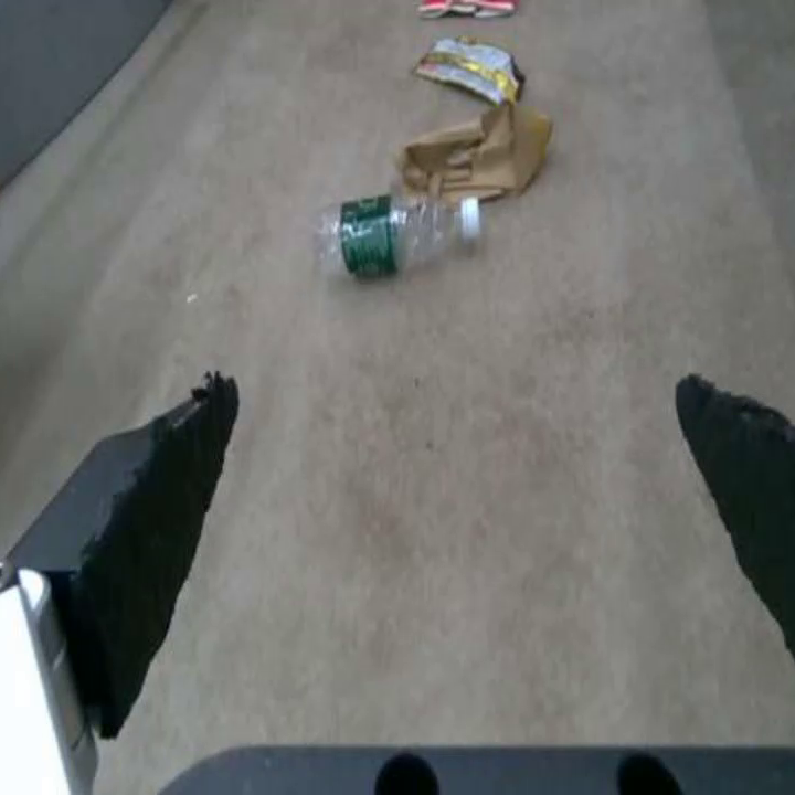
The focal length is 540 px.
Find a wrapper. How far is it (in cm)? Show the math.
Pixel: (467, 69)
Opposite edges: (465, 89), (483, 44)
Size in the image = sqrt((483 - 465)^2 + (89 - 44)^2) = 48 px
Actual size ≈ 6.7 cm
Depth = focal length * actual size / size in the image = 540 * 6.7 / 48 = 75.4 cm
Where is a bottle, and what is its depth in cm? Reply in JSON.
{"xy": [391, 231], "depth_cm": 55.1}
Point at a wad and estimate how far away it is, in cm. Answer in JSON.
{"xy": [480, 156], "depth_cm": 60.3}
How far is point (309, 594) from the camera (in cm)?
41.7
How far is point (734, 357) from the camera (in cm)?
44.7
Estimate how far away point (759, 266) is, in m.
0.49
